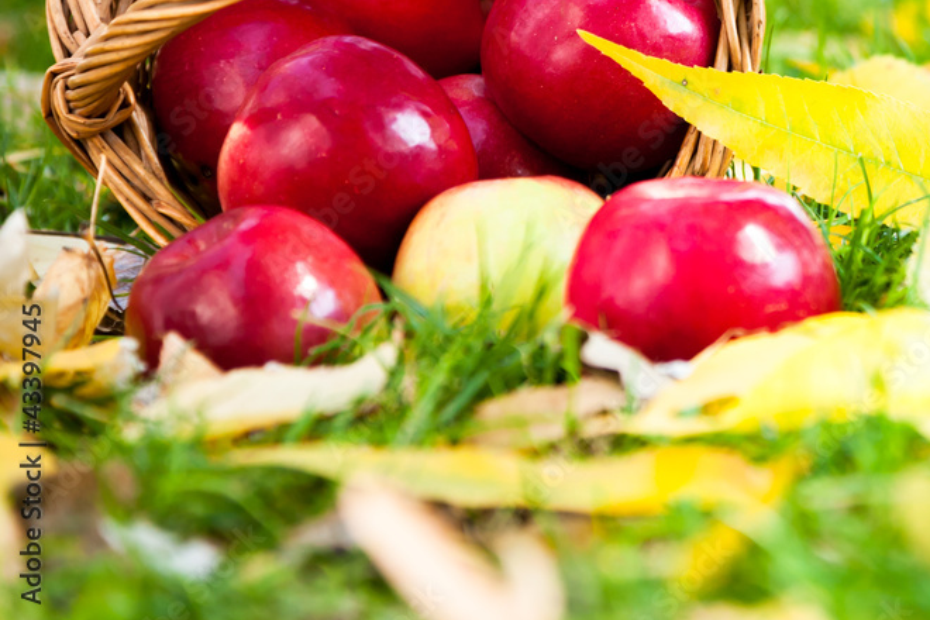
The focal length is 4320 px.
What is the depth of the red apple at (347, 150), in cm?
129.1
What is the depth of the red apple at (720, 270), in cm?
123.7
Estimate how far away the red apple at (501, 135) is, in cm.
135.5
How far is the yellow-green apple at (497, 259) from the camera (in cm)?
126.7
